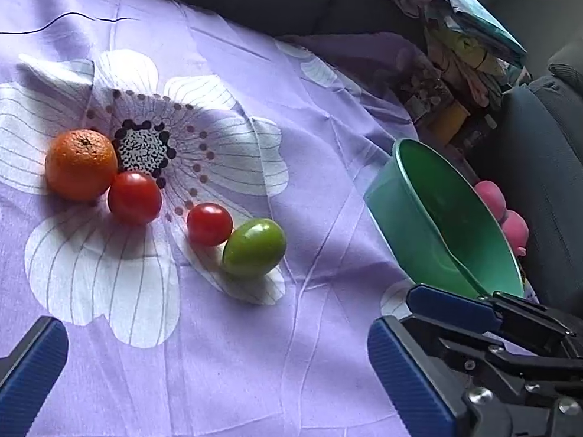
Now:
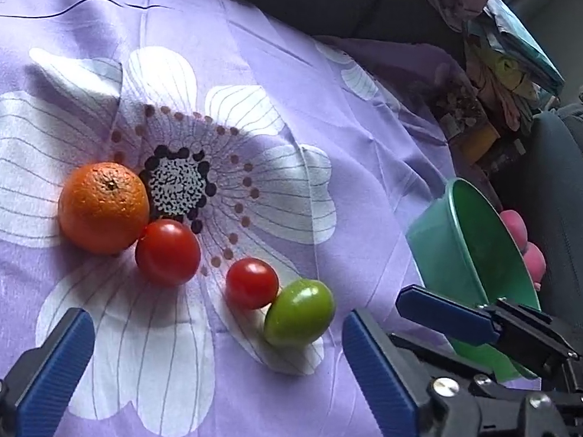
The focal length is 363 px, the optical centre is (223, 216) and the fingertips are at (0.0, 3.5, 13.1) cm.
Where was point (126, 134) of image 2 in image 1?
[98, 112]
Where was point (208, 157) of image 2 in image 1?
[167, 128]
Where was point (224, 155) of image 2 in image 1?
[181, 125]
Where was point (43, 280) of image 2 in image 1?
[32, 215]
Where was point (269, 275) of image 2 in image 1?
[223, 215]
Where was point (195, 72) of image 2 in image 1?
[157, 67]
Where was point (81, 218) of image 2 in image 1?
[63, 169]
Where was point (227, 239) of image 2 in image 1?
[187, 193]
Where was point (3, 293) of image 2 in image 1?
[1, 219]
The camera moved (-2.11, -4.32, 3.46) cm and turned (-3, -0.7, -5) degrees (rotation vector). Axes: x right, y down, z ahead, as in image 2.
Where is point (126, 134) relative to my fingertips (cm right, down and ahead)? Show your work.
In image 1: (98, 112)
Lens distortion: too large to triangulate
Estimated depth ≈ 18.4 cm
Right of the camera ≈ -5.1 cm
Down from the camera ≈ -4.4 cm
From the fingertips = (right, down, depth) - fingertips = (-5.1, -4.4, 18.4) - (0.0, 3.5, 13.1) = (-5.1, -7.9, 5.3) cm
Between the fingers? no
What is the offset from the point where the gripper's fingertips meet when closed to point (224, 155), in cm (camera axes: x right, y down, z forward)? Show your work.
In image 1: (181, 125)
Lens distortion: small
With the camera's turn undone = (181, 125) rotated by (3, 0.7, 5) degrees = (194, 101)
Parallax in y = 101 - 155 = -54 px
Pixels from centre = 101 - 216 = -115 px
Depth = (focal length * move down - pixels from centre * move ahead) / parallax = (363 * (-4.32) - (-115) * 3.46) / (-54) = (-1568.16 - (-397.9)) / (-54) = -1170.26 / (-54) = 21.7 cm
Right of the camera = (x - centre x) * depth / focal length = (224 - 223) * 21.7 / 363 = 0.1 cm
Down from the camera = (y - centre y) * depth / focal length = (155 - 216) * 21.7 / 363 = -3.6 cm
From the fingertips = (right, down, depth) - fingertips = (0.1, -3.6, 21.7) - (0.0, 3.5, 13.1) = (0.1, -7.1, 8.6) cm
Between the fingers? no
